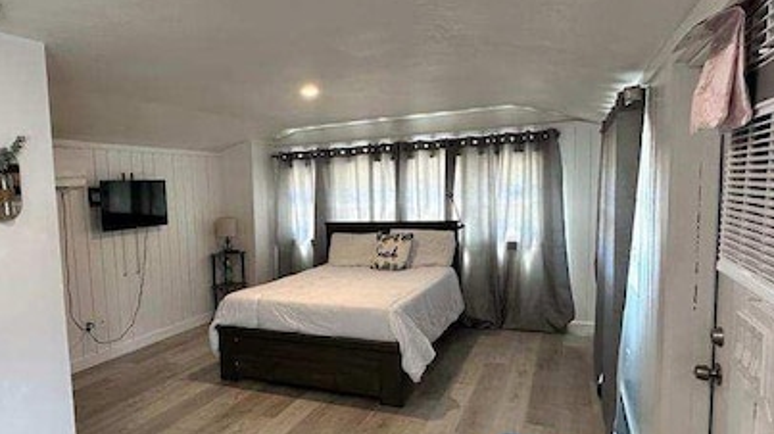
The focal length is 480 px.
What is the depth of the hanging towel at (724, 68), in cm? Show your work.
Endpoints: (717, 13), (723, 130)
Real span ≈ 26.9 cm
Span in the image = √((723 − 717)² + (130 − 13)²) = 117 px
Depth = focal length × real span / span in the image = 480 × 26.9 / 117 = 110.4 cm
